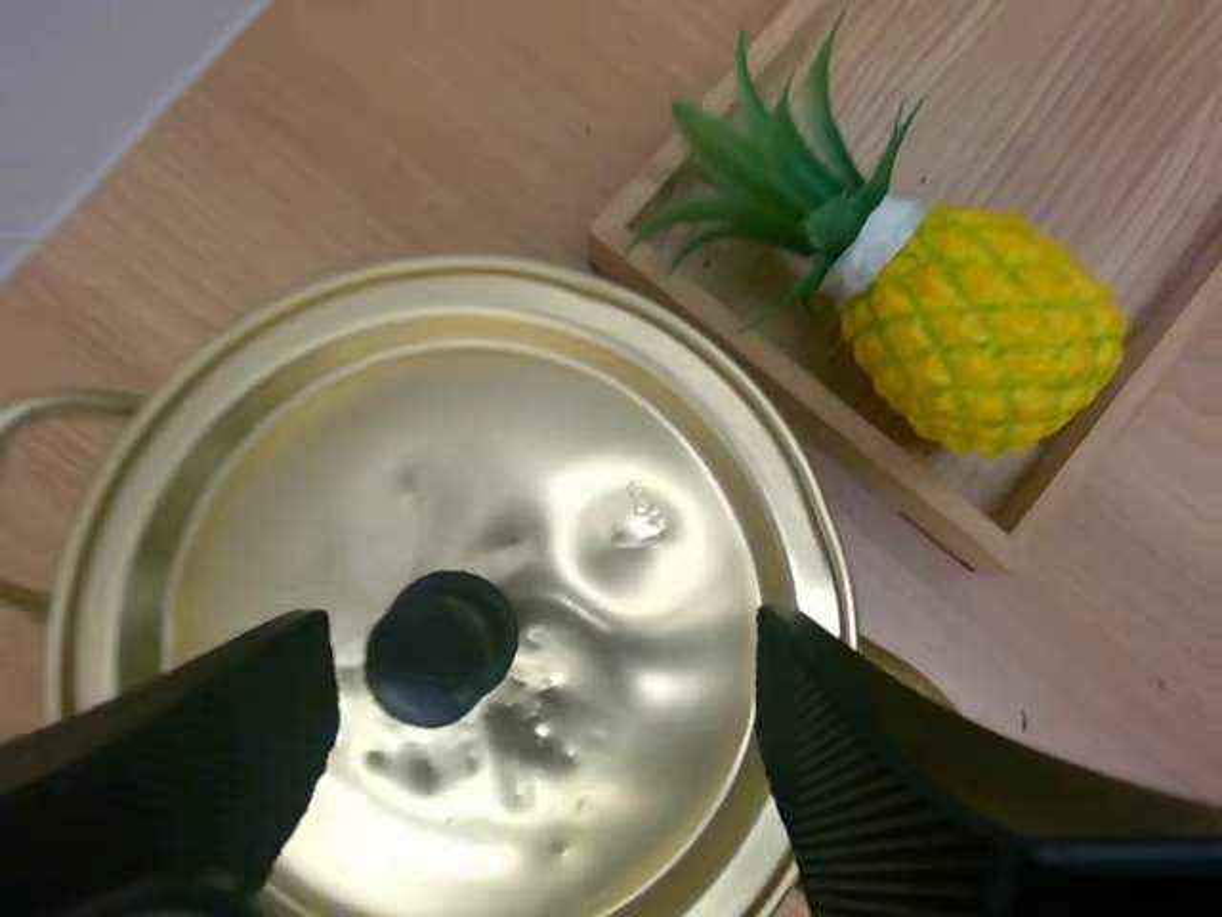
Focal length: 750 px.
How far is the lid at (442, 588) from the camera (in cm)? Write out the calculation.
Real size ~ 17.4 cm
Opposite edges: (60, 588), (846, 588)
Apparent size = 846 - 60 = 786 px
Depth = focal length * real size / apparent size = 750 * 17.4 / 786 = 16.6 cm
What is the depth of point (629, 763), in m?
0.16
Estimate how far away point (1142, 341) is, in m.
0.23
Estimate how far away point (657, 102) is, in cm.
25.9
